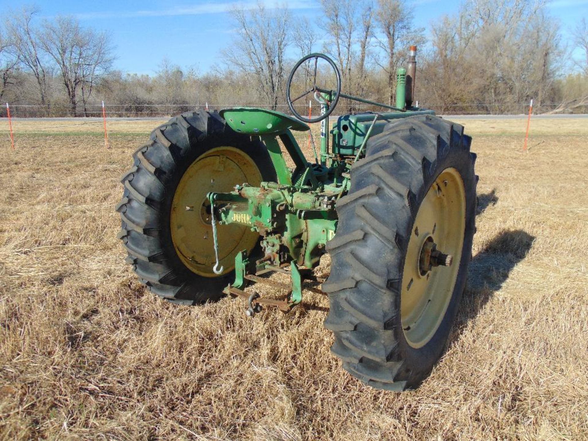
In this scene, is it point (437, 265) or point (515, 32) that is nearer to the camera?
point (437, 265)

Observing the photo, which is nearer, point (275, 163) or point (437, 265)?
point (437, 265)

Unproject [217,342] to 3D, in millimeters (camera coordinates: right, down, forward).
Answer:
(-512, 816, 2926)

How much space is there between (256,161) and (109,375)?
1935 mm

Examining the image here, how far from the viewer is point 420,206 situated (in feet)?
8.33

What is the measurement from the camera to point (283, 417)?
88.8 inches

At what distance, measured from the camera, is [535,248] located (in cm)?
475

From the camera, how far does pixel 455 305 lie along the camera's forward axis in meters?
2.98

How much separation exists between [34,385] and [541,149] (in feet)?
49.7

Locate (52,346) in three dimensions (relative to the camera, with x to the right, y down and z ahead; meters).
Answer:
(-1.50, 0.79, 2.73)

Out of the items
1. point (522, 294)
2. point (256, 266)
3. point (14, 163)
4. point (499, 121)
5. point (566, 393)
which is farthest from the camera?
point (499, 121)

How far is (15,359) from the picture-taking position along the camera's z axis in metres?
2.59

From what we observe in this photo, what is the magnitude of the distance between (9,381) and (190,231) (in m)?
1.42

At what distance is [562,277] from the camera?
158 inches

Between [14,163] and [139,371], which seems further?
[14,163]

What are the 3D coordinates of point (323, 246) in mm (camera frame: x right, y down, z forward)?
(214, 187, 3139)

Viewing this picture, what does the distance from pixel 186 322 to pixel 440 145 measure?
2.06 m

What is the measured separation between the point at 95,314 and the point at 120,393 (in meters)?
1.02

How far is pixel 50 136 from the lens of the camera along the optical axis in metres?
16.7

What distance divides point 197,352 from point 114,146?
12.7 metres

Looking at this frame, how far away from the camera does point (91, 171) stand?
30.5ft

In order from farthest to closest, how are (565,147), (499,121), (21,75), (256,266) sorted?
1. (21,75)
2. (499,121)
3. (565,147)
4. (256,266)

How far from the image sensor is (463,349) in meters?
2.87
